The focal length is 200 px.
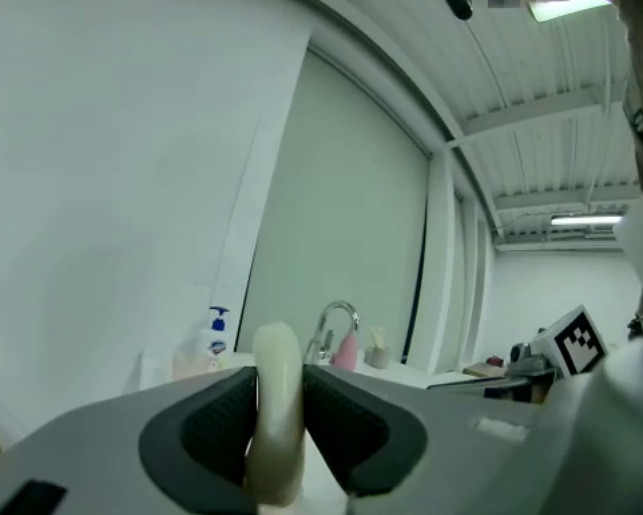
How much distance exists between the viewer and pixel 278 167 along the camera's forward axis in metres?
0.795

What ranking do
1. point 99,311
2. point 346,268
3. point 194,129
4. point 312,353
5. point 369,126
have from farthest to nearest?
point 369,126
point 346,268
point 312,353
point 194,129
point 99,311

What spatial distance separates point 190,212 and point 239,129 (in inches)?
13.11

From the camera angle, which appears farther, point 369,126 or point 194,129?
point 369,126

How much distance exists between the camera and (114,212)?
34.3 cm

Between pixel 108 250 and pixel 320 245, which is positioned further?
pixel 320 245

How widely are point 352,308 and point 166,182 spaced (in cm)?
65.8

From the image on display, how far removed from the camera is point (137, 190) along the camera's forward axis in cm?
38.0

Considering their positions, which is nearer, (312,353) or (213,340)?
(213,340)

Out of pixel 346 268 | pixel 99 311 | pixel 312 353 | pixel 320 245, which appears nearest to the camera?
pixel 99 311

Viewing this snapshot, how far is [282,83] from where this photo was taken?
2.240 feet

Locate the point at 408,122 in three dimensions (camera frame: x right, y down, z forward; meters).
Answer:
(0.853, -1.250, 1.681)

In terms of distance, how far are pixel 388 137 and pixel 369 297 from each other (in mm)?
1251

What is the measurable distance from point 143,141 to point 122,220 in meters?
0.239

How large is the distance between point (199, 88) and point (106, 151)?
1.206 feet

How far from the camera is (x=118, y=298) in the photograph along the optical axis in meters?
0.343

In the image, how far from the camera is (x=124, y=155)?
1.159 feet

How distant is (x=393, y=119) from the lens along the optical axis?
1605mm

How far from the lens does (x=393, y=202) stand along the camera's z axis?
1439 mm

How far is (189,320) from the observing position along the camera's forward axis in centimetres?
45.7

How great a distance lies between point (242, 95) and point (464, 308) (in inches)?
113.41

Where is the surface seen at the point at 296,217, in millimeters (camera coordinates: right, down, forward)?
(-105, -172, 846)

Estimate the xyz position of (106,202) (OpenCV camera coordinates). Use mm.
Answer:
(-537, -149, 328)
